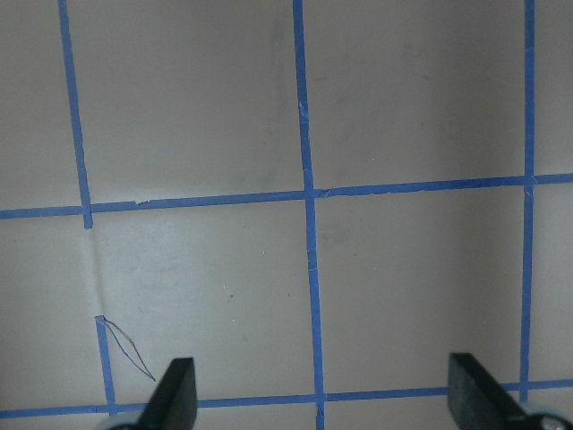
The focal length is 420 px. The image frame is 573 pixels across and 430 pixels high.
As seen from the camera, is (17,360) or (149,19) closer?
(149,19)

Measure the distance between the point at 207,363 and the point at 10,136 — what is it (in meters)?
0.33

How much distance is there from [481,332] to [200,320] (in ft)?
1.05

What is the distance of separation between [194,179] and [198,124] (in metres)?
0.06

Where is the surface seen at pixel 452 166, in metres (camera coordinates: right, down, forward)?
(0.177, -0.053, 0.450)

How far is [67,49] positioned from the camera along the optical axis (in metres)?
0.44

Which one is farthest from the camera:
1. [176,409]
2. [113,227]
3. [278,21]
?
[113,227]

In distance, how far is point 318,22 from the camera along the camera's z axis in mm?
430

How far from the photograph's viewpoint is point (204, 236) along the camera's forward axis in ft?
1.52

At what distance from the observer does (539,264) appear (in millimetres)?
465

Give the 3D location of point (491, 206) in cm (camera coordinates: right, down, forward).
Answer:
(22.3, -0.9, 45.6)

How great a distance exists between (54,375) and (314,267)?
1.094 ft

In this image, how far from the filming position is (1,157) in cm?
45.3

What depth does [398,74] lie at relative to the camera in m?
0.44

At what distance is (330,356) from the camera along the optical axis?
48.2 centimetres

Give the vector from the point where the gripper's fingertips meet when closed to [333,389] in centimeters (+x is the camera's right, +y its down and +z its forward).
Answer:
(4.1, 14.6, 32.8)

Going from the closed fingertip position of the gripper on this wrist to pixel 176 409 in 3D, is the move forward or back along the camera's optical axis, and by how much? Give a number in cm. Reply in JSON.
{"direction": "back", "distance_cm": 3.9}

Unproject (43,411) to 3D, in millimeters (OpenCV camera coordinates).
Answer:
(-294, 236, 496)

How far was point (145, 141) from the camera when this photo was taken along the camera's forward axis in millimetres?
449

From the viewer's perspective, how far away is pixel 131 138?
1.472 ft

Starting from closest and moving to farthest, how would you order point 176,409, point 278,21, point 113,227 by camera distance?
1. point 176,409
2. point 278,21
3. point 113,227

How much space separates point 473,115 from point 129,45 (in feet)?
1.21

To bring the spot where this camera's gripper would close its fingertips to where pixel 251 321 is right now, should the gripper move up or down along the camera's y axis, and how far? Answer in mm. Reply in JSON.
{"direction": "down", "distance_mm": 64}

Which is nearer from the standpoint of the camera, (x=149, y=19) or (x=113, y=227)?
(x=149, y=19)

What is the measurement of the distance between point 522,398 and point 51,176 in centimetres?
59.5

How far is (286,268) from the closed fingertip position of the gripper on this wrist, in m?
0.31

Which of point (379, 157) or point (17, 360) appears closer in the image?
point (379, 157)
